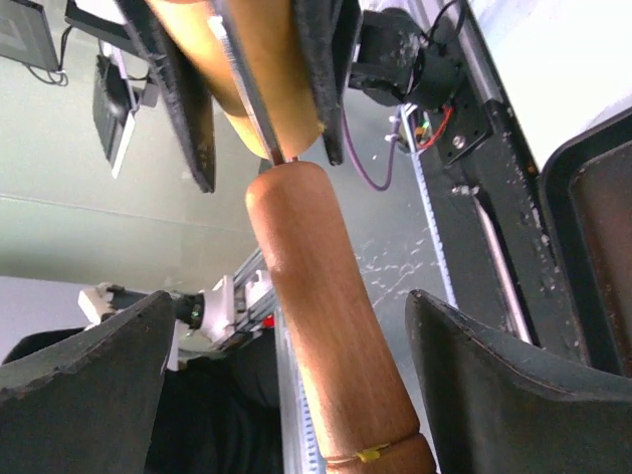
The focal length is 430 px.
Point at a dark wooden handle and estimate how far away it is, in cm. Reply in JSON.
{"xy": [360, 404], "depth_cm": 12.3}
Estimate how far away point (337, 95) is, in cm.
14.7
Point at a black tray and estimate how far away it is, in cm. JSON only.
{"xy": [626, 186], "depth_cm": 34.4}
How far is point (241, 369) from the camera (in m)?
1.062
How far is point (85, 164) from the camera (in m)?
1.666
